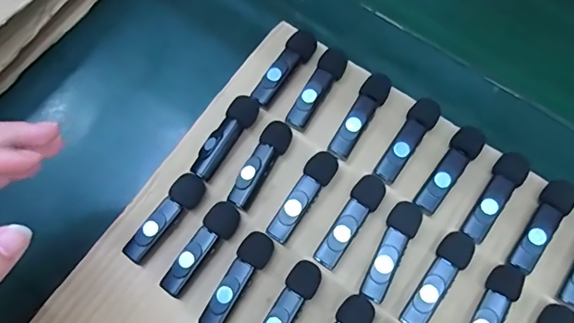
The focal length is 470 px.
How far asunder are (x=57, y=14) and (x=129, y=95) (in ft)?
0.27

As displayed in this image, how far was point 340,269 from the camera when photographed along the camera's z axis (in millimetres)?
299

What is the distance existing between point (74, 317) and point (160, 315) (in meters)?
0.05

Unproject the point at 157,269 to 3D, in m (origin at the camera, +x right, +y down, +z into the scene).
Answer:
(-0.083, 0.069, 0.302)

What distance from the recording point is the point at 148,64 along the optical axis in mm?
396

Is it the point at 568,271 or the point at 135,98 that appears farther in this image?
the point at 135,98

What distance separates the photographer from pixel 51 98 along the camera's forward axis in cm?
37.6

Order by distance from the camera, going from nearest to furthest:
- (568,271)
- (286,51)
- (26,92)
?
(568,271) → (286,51) → (26,92)

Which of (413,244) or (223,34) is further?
(223,34)

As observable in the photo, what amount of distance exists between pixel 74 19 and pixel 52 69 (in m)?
0.05

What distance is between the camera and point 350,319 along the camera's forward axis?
0.28 m

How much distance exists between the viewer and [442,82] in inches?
14.29

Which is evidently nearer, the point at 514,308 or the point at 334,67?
the point at 514,308

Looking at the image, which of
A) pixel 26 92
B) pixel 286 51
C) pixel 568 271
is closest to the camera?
pixel 568 271

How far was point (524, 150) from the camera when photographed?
1.136ft

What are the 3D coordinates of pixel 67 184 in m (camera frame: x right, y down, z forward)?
(-0.169, 0.018, 0.361)

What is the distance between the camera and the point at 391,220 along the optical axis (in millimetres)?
296

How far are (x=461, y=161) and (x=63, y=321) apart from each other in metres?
0.27

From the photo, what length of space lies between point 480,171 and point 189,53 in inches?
9.87

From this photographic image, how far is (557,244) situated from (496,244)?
0.126 ft

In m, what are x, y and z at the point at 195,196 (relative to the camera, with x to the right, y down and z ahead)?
(-0.061, 0.023, 0.313)

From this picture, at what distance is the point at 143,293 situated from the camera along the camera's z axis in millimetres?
298

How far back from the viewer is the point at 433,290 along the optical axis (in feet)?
0.91
